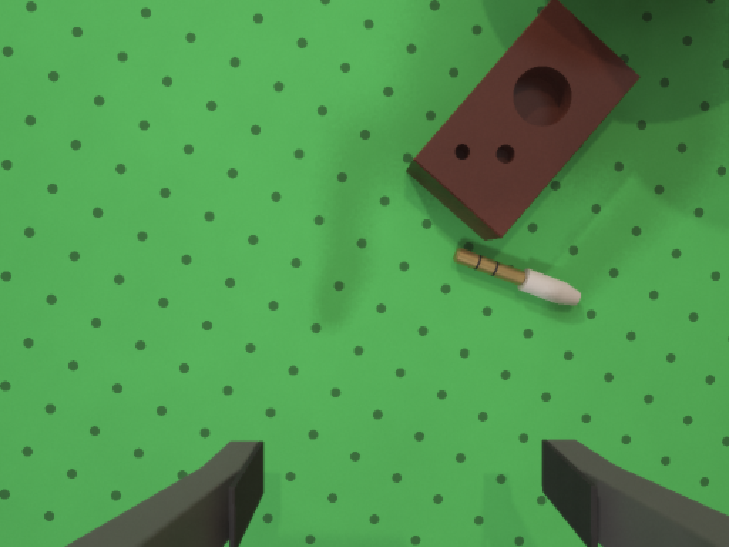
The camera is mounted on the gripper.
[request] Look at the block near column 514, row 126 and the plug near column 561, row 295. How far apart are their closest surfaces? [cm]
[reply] 0.6 cm
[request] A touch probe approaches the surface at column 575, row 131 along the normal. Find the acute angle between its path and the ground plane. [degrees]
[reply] 90 deg
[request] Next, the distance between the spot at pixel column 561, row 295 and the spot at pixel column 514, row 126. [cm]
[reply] 6.9 cm
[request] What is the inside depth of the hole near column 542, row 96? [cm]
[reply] 1.0 cm
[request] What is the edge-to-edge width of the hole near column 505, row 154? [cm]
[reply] 0.7 cm
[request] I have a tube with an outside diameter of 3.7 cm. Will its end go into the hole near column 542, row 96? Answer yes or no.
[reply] No
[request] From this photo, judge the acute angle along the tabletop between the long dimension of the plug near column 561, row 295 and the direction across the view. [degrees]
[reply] 20 deg
